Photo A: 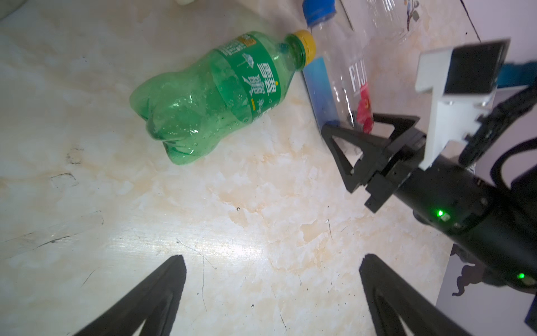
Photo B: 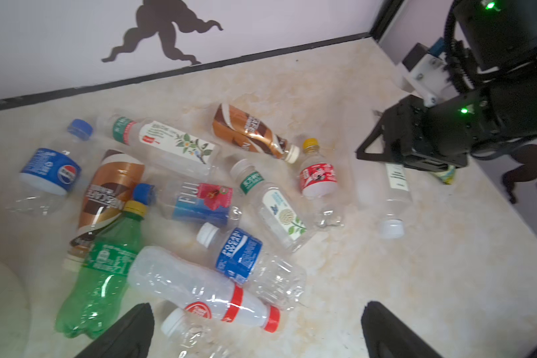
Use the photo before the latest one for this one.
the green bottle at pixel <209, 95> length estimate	155 millimeters
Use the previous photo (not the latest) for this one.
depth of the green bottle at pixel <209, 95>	130 millimeters
